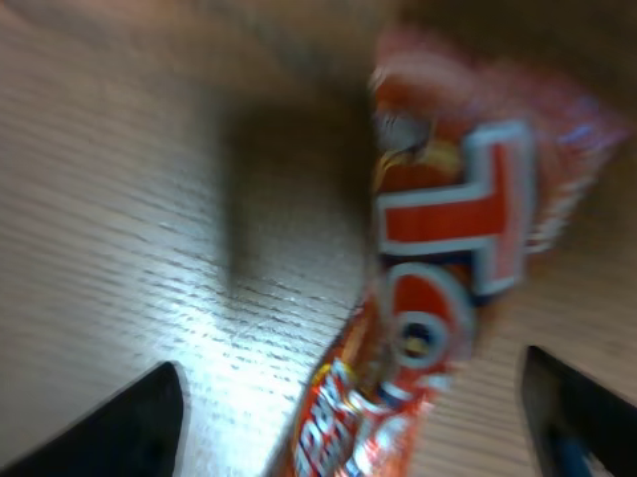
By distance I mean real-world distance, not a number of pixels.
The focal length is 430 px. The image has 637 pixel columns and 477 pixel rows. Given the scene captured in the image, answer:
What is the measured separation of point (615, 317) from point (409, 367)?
0.072m

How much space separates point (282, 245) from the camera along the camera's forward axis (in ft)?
0.370

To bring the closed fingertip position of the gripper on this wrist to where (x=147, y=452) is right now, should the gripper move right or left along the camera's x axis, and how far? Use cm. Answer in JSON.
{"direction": "left", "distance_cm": 3.5}

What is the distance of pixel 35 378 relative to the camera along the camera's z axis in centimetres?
12.4

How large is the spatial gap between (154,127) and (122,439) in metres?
0.071

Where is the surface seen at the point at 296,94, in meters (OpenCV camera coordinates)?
(-0.005, -0.035, 0.105)

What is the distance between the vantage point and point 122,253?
114 millimetres

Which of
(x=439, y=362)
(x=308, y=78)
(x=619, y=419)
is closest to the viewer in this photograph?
(x=619, y=419)

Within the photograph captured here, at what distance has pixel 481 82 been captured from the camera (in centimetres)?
7.9

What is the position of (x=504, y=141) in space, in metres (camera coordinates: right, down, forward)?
(0.034, -0.018, 0.075)

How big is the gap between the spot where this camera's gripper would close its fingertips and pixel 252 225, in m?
0.047

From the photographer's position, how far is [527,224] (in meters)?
0.078

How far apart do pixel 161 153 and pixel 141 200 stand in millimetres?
13

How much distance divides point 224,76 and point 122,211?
0.043 metres

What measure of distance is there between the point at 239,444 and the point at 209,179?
0.079 meters

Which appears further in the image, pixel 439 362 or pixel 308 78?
pixel 308 78

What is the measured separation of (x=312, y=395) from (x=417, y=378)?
1.50 inches

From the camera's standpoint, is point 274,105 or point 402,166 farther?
point 274,105

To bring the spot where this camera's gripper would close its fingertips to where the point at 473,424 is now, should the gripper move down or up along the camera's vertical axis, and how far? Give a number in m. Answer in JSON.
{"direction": "down", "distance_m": 0.021}

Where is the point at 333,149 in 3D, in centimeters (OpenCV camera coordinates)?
(0.4, -2.2, 10.8)

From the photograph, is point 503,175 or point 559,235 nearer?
point 503,175

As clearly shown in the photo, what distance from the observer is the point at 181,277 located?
0.116 metres

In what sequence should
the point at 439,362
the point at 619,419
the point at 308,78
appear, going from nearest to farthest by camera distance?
the point at 619,419 → the point at 439,362 → the point at 308,78

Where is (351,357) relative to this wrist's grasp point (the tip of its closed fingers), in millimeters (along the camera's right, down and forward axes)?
(3, -7, 5)

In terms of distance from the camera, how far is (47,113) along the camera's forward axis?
106mm

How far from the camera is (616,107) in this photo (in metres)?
0.104

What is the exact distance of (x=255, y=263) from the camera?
114mm
